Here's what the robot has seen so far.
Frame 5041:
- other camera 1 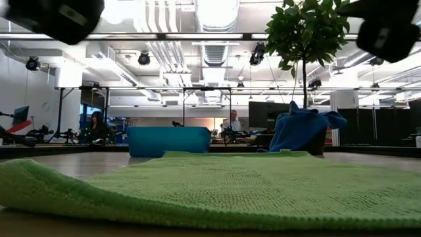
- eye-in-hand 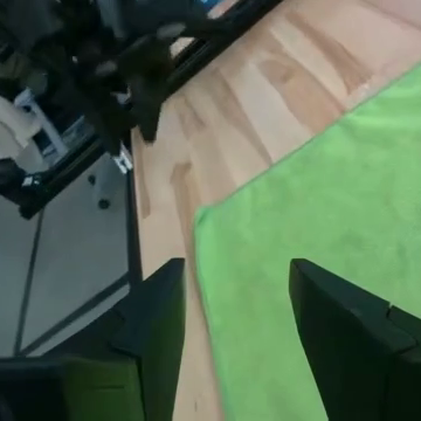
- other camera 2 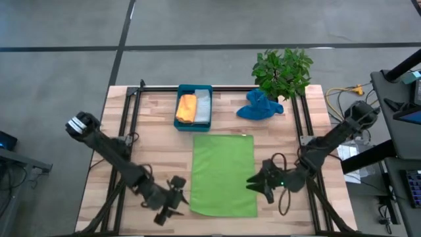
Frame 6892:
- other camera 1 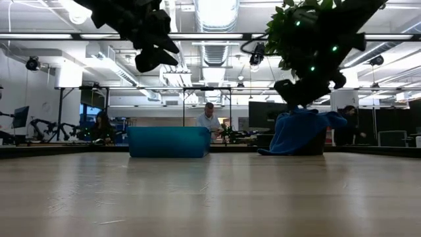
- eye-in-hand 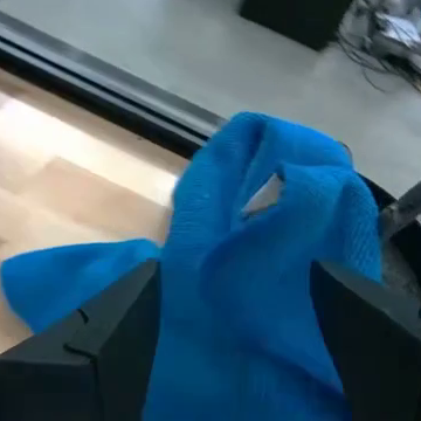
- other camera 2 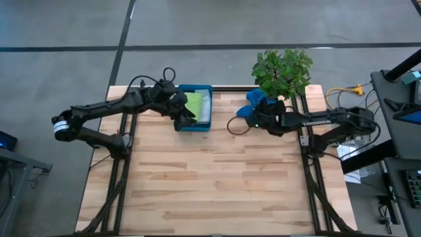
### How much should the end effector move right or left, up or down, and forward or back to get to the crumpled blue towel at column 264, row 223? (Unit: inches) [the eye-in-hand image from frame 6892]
right by 0.3 inches, up by 0.4 inches, forward by 0.6 inches

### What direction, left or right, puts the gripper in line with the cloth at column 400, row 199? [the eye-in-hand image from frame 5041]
right

